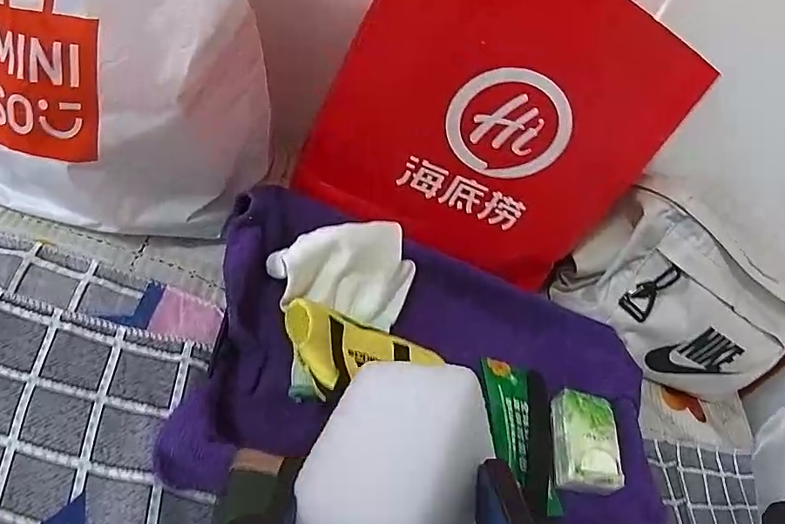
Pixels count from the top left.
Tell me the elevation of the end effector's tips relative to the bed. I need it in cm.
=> 16.5
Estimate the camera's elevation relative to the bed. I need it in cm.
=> 27.6
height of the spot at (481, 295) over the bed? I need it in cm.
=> 2.2
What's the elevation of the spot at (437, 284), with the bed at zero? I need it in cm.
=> 1.7
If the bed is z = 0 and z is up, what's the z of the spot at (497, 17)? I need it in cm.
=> 21.4
